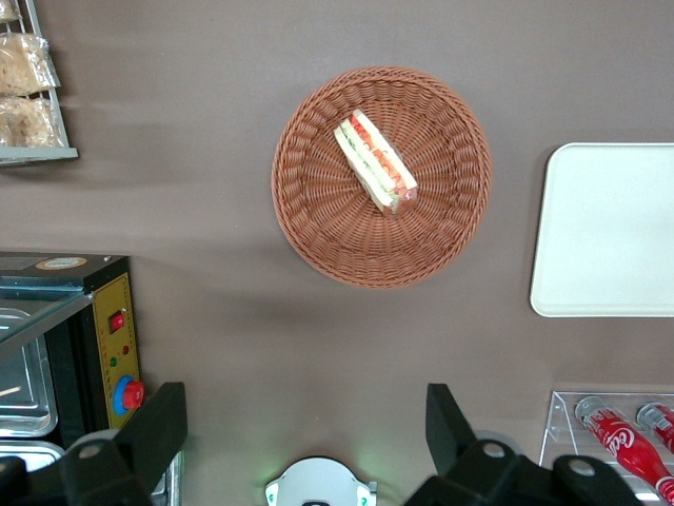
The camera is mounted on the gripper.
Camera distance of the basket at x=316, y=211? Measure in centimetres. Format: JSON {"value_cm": 60.1}
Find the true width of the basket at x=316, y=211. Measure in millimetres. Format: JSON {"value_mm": 293}
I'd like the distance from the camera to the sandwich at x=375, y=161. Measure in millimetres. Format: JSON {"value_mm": 502}
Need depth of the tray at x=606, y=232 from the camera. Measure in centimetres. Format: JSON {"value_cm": 61.5}
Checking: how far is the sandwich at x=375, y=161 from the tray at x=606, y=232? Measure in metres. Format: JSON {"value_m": 0.385}
